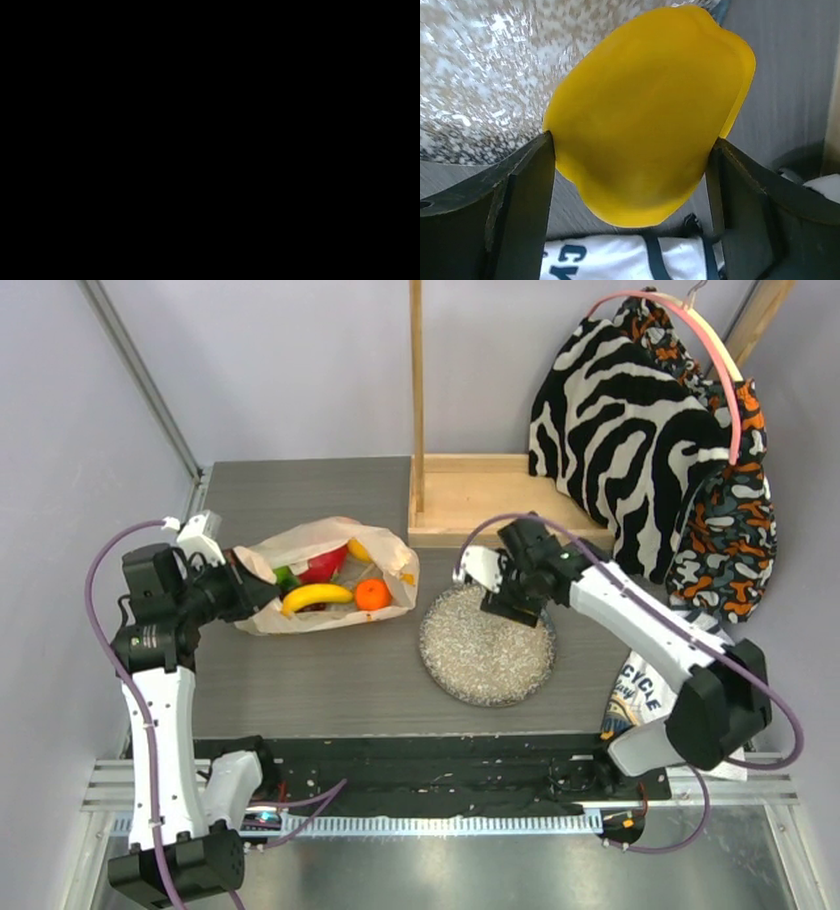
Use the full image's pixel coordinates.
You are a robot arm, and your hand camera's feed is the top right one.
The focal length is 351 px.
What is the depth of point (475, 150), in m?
0.23
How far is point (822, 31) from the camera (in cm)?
29.2
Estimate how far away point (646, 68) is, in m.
0.13
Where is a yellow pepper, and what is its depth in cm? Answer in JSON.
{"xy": [649, 119], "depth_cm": 13.2}
